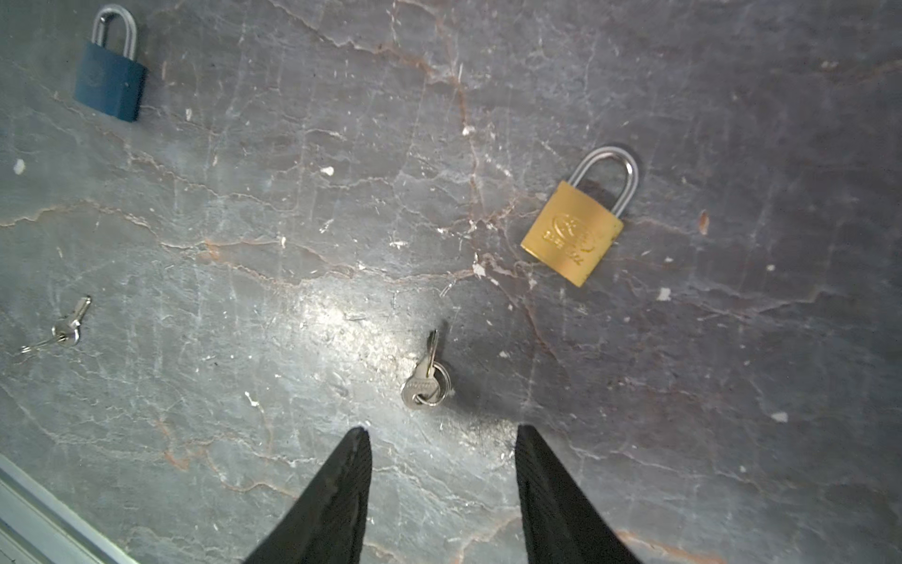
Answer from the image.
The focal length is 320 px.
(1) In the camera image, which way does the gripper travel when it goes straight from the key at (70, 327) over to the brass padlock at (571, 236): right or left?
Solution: right
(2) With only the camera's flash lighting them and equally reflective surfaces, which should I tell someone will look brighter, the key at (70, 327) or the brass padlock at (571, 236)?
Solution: the brass padlock
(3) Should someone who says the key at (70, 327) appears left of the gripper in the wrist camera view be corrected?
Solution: no
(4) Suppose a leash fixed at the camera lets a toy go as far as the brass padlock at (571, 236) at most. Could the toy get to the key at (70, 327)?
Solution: no
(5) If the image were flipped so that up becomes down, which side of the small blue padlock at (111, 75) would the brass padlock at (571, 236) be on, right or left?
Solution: right
